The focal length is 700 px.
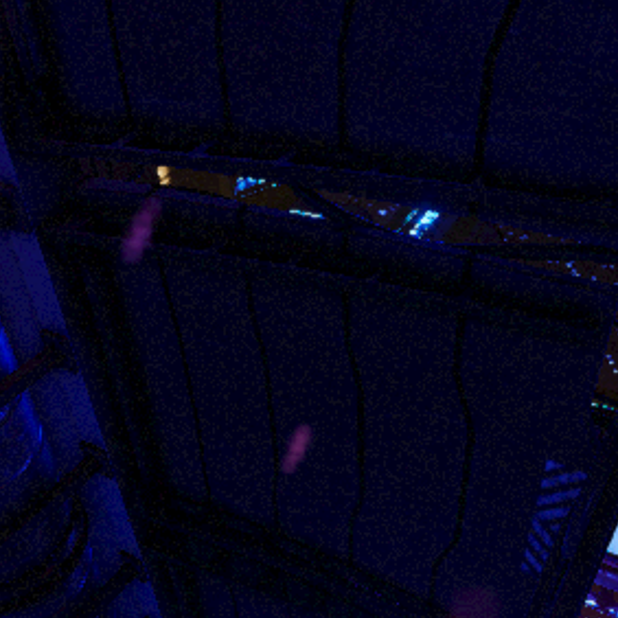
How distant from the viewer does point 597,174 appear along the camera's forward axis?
3.82m

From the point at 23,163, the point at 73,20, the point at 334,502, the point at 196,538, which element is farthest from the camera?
the point at 196,538

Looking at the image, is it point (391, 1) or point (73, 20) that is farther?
point (73, 20)

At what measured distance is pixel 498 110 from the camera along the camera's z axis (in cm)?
392

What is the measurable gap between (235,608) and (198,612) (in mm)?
769

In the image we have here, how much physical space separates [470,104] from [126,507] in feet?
19.1

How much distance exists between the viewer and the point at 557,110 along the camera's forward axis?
3.76 m

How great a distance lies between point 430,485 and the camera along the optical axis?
5.78m

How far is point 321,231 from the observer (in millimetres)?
4947

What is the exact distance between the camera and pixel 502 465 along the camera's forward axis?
5.23 meters

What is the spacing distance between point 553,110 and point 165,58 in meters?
2.49

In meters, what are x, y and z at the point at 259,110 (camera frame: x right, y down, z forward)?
(-0.34, -1.27, 4.65)

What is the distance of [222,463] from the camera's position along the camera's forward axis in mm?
7148

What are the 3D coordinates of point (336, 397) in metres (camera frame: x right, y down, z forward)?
(0.20, 0.75, 5.79)

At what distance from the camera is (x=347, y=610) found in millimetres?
7591

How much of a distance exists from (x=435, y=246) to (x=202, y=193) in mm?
1918

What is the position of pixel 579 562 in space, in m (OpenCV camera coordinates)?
(1.00, 0.96, 2.72)

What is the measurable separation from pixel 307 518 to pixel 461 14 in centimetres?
489

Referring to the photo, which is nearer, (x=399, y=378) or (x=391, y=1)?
(x=391, y=1)

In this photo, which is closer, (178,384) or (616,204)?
(616,204)

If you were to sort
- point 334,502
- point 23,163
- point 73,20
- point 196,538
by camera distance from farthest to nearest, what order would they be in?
point 196,538
point 334,502
point 23,163
point 73,20

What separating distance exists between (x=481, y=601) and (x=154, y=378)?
11.9 ft

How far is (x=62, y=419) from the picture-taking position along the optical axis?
745 centimetres
